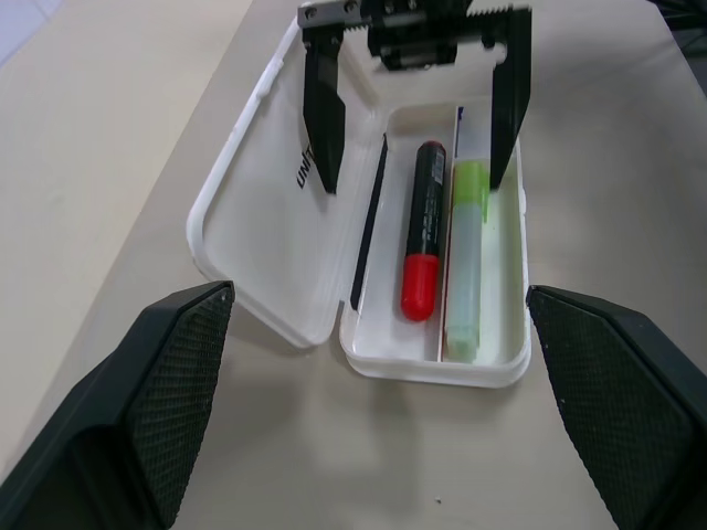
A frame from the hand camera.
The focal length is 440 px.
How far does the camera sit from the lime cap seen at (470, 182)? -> 9.8in
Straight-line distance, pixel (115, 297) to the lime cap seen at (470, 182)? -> 10.0in
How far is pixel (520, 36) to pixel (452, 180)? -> 3.5in
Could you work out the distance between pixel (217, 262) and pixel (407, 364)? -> 3.9in
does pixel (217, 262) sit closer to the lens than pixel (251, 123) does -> yes
